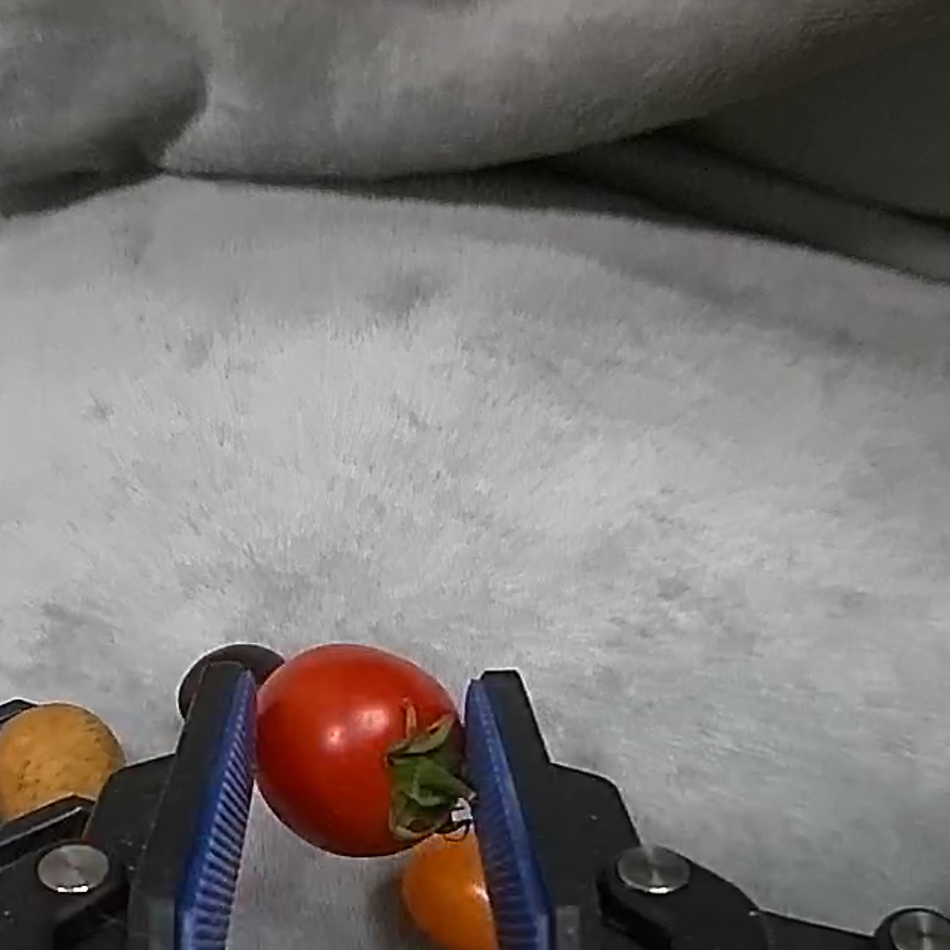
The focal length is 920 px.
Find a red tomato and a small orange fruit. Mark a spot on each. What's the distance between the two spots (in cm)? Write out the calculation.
Red tomato: pixel (361, 762), depth: about 12.0 cm
Small orange fruit: pixel (445, 891), depth: about 14.5 cm
Gap in the image plane: about 3.6 cm
Depth gap = 14.5 - 12.0 = 2.5 cm
Straight-line distance = sqrt(gap in the image plane^2 + depth gap^2) = sqrt(3.6^2 + 2.5^2) = 4.4 cm
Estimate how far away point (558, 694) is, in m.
0.172
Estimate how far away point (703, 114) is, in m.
0.179
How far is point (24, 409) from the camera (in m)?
0.274
